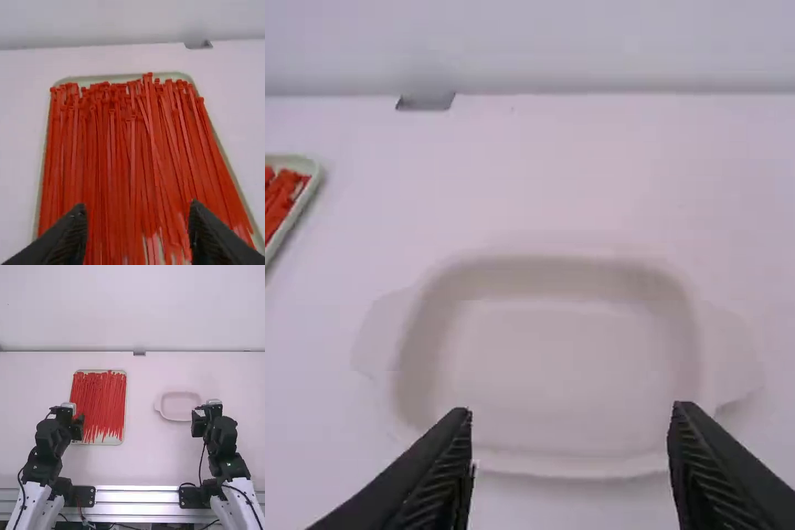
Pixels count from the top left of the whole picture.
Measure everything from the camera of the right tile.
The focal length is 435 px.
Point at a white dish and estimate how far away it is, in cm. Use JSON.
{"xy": [548, 271], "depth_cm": 31.1}
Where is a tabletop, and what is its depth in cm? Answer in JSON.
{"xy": [791, 166], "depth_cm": 40.1}
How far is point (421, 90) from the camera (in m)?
0.524
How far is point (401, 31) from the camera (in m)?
0.471
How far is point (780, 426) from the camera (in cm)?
26.2
